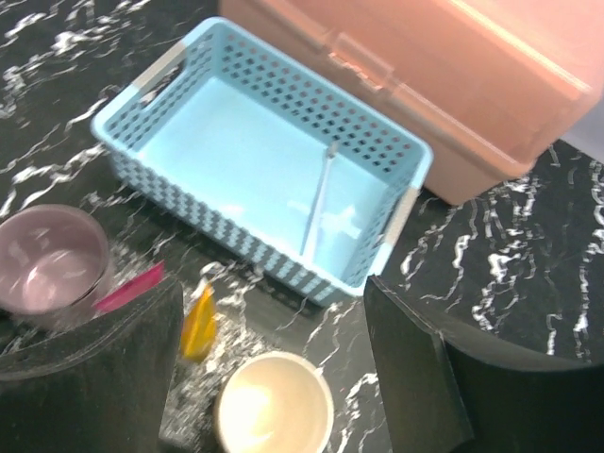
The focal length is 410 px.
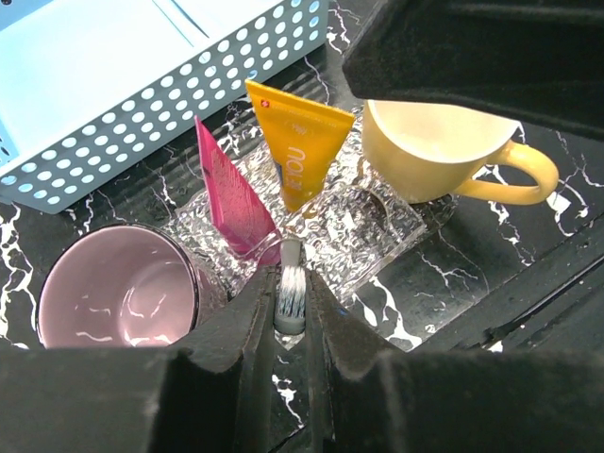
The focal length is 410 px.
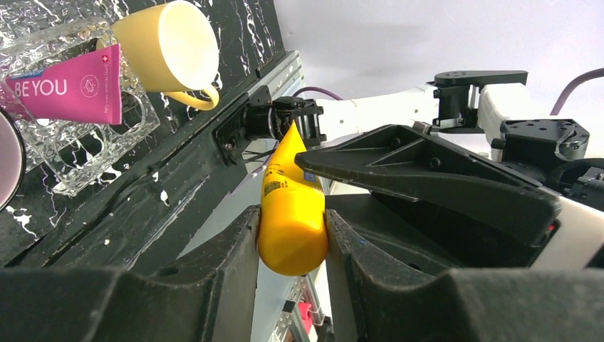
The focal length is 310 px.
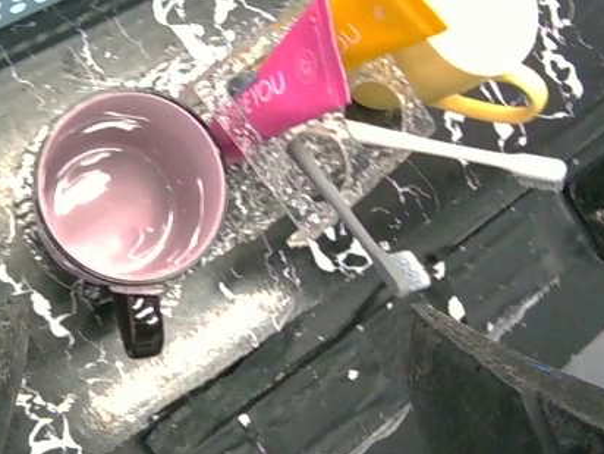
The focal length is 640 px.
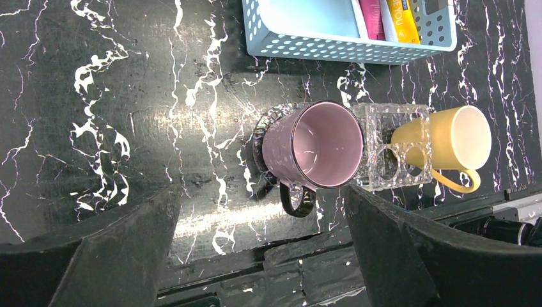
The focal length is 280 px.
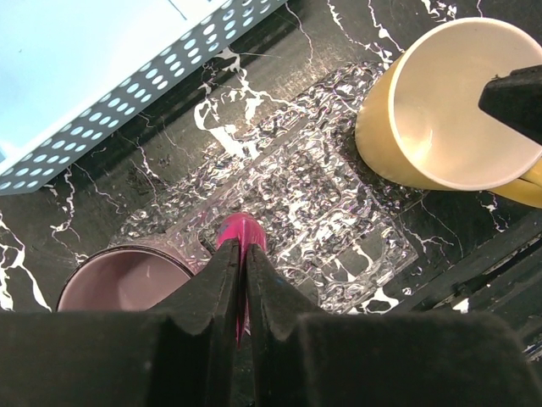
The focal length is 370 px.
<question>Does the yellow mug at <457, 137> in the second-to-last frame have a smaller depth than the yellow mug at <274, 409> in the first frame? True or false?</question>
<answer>False.</answer>
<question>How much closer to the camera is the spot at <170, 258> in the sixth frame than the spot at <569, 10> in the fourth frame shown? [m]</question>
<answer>0.336 metres.</answer>
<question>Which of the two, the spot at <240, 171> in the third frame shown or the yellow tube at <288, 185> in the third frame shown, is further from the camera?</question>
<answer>The spot at <240, 171> in the third frame shown.</answer>
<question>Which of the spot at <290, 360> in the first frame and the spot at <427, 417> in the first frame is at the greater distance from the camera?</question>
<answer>The spot at <290, 360> in the first frame.</answer>
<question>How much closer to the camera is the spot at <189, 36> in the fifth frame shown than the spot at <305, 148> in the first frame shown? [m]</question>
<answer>0.198 metres.</answer>
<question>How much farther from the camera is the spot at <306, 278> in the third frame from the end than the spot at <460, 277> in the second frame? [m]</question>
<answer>0.111 metres.</answer>
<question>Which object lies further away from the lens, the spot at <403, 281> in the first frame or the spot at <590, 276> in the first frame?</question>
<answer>The spot at <590, 276> in the first frame.</answer>
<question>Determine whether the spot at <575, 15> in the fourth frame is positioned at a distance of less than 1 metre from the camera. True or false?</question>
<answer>True.</answer>
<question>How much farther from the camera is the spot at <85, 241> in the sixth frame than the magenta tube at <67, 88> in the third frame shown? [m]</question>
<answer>0.094 metres.</answer>
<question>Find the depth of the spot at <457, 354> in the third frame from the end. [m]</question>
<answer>0.119 metres.</answer>
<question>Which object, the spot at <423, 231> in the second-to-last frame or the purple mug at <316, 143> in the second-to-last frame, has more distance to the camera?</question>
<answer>The purple mug at <316, 143> in the second-to-last frame.</answer>
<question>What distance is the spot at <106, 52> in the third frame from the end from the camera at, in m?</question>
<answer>0.367 metres.</answer>
